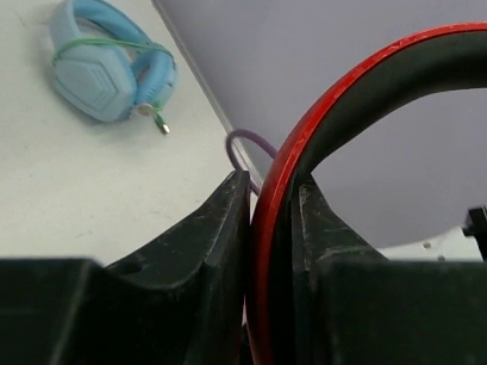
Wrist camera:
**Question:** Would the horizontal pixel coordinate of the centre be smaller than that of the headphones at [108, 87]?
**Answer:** No.

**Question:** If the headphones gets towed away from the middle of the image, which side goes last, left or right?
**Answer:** Right.

